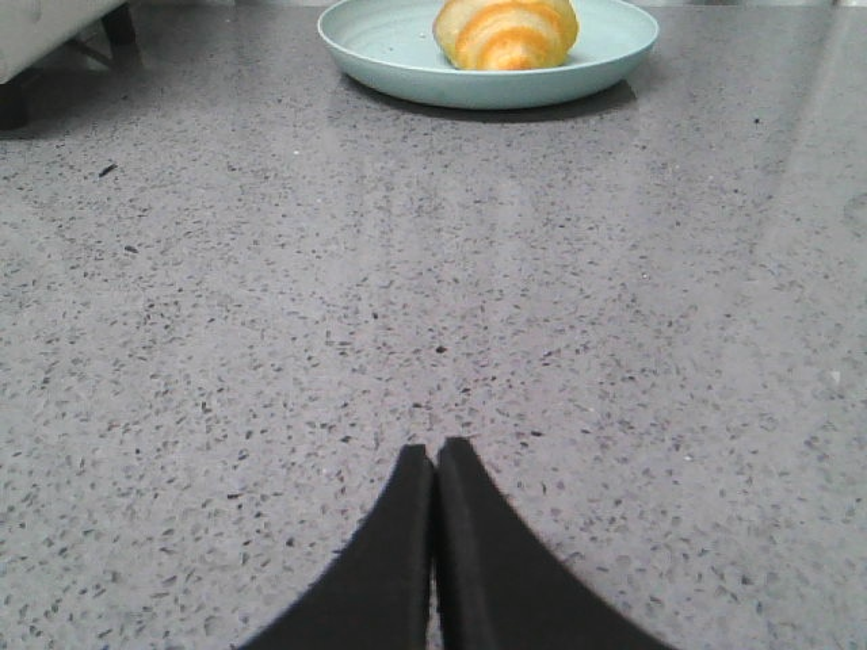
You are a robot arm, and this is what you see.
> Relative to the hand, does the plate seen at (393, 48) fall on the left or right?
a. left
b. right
a.
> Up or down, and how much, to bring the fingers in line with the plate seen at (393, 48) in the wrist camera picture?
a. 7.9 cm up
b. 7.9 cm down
a.
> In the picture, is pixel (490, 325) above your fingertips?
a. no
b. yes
b.
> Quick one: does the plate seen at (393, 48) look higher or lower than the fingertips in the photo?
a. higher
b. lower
a.
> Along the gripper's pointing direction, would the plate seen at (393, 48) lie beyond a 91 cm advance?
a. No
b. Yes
a.
